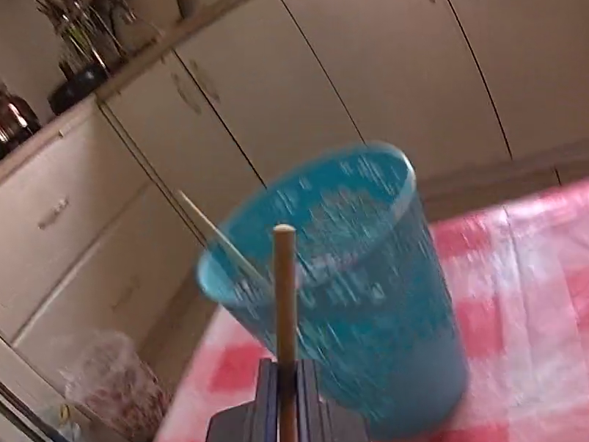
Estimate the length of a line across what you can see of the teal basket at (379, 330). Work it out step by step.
True span ≈ 19.2 cm
Edges: (298, 168), (449, 413)
Span in pixels = √((449 - 298)² + (413 - 168)²) = 288 px
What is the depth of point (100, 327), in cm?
126.2
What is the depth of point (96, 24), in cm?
159.9
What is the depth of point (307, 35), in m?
1.036
